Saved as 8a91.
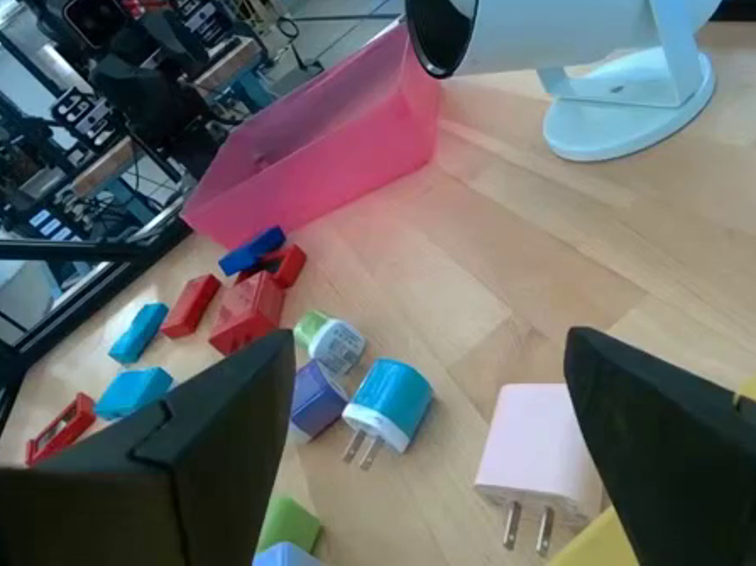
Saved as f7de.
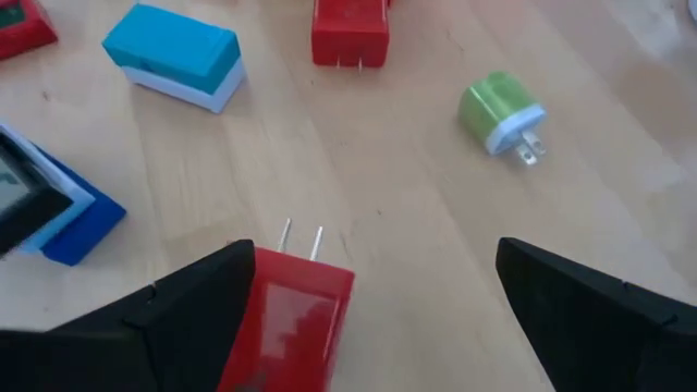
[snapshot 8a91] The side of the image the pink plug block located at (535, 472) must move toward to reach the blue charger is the left.
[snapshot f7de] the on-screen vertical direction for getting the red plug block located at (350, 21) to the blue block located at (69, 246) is down
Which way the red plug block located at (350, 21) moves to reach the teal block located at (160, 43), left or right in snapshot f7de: left.
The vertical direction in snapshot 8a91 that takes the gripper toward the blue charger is down.
